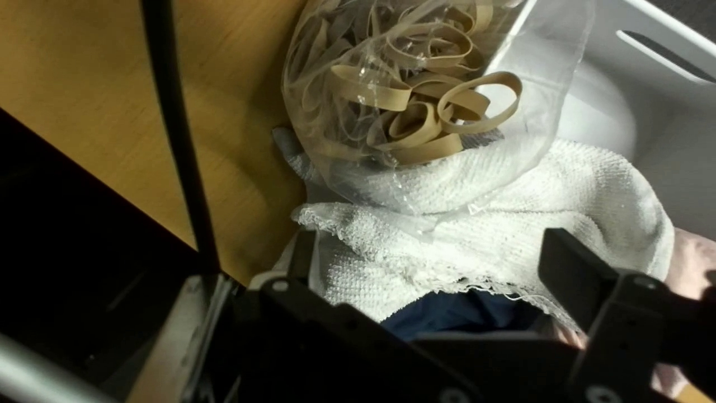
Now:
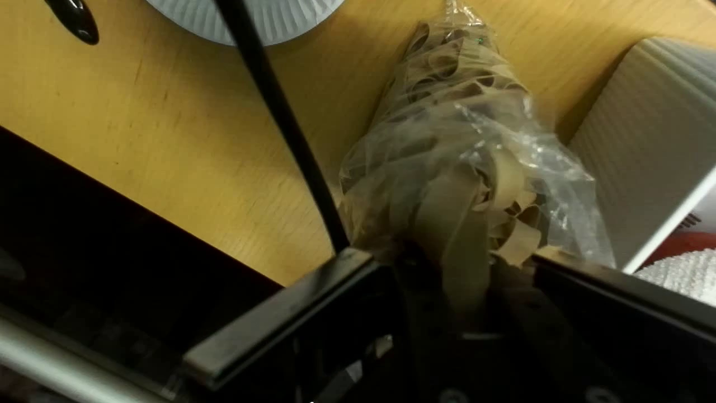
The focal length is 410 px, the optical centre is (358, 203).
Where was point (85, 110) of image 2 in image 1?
out of view
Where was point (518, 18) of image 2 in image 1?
out of view
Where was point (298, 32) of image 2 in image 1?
out of view
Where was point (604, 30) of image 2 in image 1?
out of view
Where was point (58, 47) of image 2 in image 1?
out of view
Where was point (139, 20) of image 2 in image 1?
out of view
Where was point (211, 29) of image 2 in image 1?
out of view
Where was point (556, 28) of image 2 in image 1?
out of view
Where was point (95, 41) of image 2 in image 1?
out of view
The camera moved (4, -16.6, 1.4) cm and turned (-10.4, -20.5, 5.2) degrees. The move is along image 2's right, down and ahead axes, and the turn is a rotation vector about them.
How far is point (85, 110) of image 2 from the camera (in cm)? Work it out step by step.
Match in image 1: out of view, so can't triangulate
Depth by eye ≈ 43.9 cm
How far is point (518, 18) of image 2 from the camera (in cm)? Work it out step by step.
Match in image 1: out of view, so can't triangulate
Depth by eye ≈ 30.1 cm
